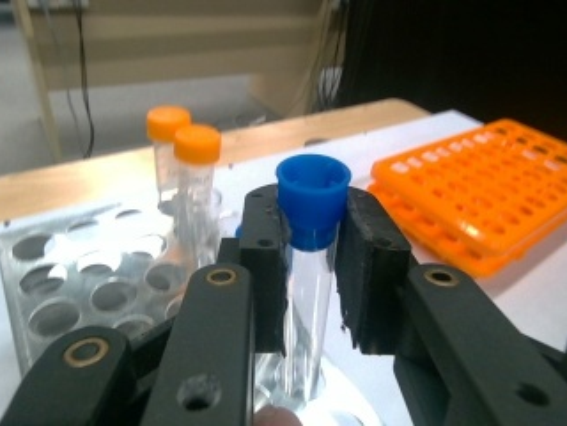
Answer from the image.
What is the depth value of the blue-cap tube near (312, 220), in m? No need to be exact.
0.10 meters
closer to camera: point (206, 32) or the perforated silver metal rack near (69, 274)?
the perforated silver metal rack near (69, 274)
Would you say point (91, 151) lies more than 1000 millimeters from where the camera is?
yes
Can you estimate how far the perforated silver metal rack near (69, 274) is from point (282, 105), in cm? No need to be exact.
202 centimeters
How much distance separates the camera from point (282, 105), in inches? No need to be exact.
82 inches
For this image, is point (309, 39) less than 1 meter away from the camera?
no
